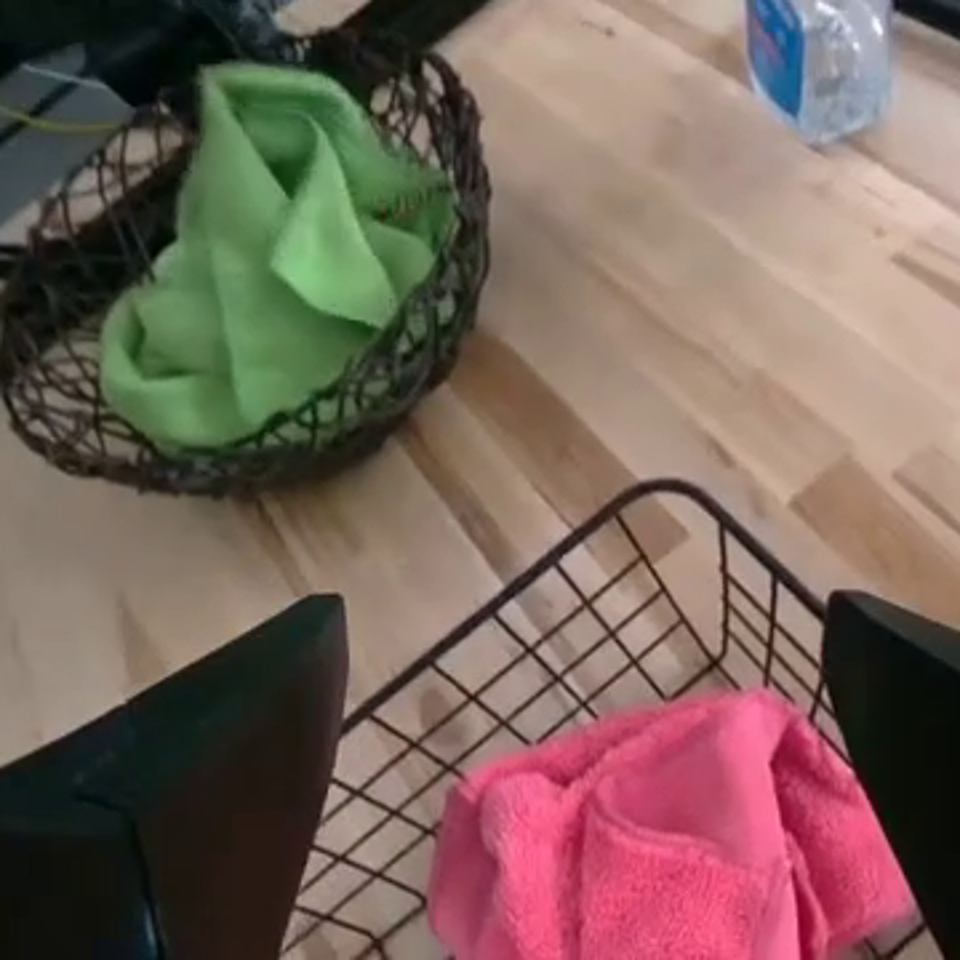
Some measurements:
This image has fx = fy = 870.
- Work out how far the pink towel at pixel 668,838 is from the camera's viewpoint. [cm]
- I'd estimate 29.7 centimetres.
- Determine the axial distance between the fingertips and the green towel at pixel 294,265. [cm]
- Approximately 34.1 centimetres.
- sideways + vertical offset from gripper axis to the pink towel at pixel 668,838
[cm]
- Just 4.0 centimetres to the right and 16.3 centimetres down.
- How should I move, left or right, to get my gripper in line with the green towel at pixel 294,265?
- Left!
